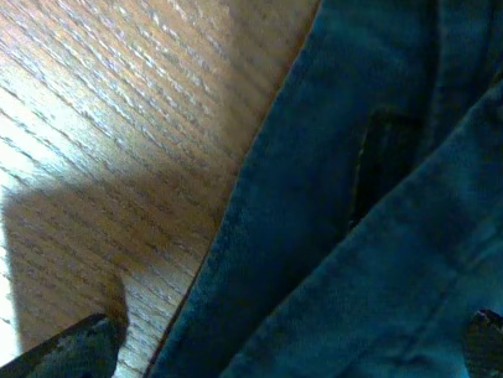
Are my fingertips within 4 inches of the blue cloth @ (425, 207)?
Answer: Yes
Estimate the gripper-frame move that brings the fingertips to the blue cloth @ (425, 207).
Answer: 1.4 inches to the right, 0.8 inches up, 0.9 inches forward
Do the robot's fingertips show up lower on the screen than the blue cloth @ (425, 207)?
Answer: Yes
